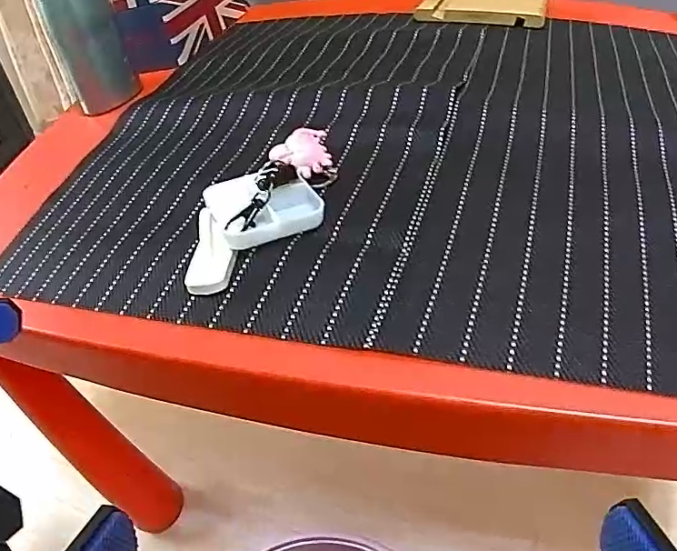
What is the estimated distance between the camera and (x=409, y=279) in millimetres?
266

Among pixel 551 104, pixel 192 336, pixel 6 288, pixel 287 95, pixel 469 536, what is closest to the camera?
pixel 192 336

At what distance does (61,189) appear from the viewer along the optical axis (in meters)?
0.42

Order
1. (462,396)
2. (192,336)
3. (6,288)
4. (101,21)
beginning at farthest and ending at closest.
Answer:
(101,21) > (6,288) > (192,336) > (462,396)

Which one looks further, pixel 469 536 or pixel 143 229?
pixel 469 536

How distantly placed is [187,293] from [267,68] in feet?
0.94

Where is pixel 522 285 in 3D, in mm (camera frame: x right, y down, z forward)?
(86, 3, 252)

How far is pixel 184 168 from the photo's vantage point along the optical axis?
1.269 ft

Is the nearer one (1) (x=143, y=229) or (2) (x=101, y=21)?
(1) (x=143, y=229)

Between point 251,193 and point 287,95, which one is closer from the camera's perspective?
point 251,193

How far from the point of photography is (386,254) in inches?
11.07

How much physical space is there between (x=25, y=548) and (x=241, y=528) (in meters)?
0.38

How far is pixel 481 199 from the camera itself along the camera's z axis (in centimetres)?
30.1

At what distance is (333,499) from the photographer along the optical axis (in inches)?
26.75

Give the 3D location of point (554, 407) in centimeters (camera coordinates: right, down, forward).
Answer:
(8.5, 5.0, 20.4)

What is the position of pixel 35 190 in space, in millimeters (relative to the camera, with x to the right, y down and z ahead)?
(-259, -80, 430)

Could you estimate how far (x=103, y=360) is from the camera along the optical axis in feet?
0.94

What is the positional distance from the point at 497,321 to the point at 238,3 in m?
0.57

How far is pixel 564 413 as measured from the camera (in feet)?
0.66

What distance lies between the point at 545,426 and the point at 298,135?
9.32 inches

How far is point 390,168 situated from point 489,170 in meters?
0.06

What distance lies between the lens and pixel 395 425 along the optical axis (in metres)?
0.24

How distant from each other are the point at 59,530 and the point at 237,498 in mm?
309
